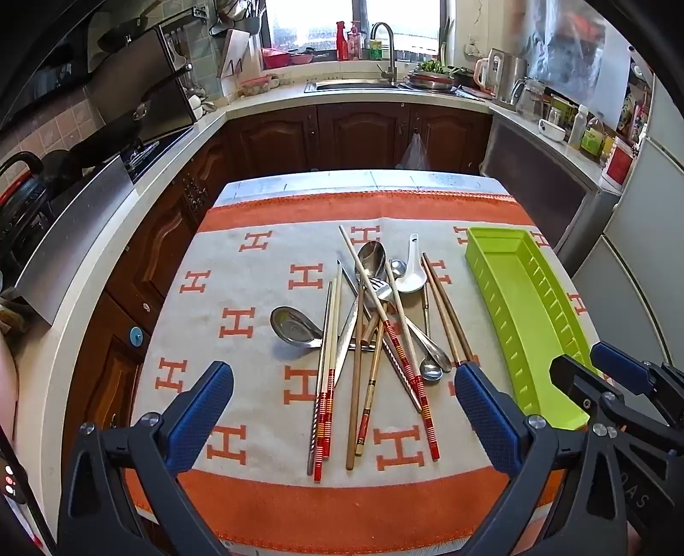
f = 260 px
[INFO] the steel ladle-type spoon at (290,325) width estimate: 0.037 m
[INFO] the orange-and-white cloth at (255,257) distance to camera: 0.379 m
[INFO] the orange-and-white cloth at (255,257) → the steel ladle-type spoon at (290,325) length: 0.155 m
